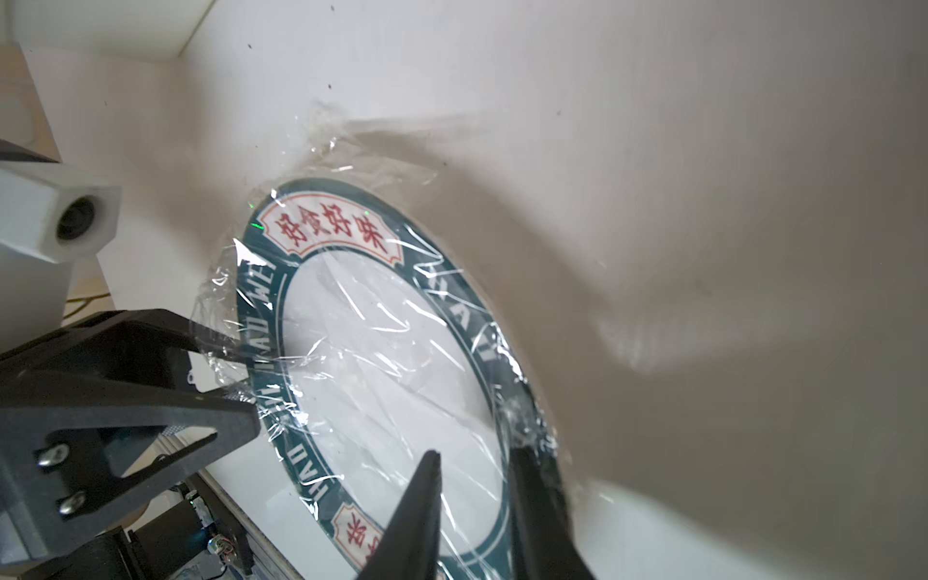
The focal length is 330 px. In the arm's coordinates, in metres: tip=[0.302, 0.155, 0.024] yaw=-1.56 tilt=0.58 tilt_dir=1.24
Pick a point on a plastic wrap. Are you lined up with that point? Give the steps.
Plastic wrap: at (384, 371)
Where the gripper would land: (490, 443)
Gap right in the picture ≈ -0.046 m
Gap up in the picture ≈ 0.010 m
Picture right, in the arm's axes = (cos(yaw), sin(yaw)) = (cos(-1.56), sin(-1.56)) = (0.011, -1.000)
Picture up, in the arm's axes = (-sin(yaw), cos(yaw)) = (1.000, 0.011)
Move = gap right × picture right + gap up × picture up = -0.046 × (0.011, -1.000) + 0.010 × (1.000, 0.011) = (0.009, 0.046) m
Target = tip + move = (0.302, 0.155) + (0.009, 0.046) = (0.311, 0.201) m
Distance to move = √(0.009² + 0.046²) = 0.047 m
Lined up (within 0.02 m)? 0.047 ≥ 0.02, so no
